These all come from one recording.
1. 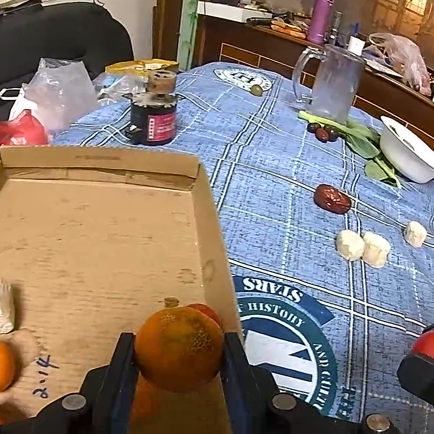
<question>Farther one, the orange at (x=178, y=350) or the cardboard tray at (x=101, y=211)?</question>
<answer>The cardboard tray is the more distant one.</answer>
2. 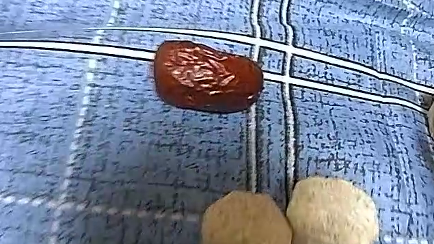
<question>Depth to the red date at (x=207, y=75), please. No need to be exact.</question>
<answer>6 inches.</answer>
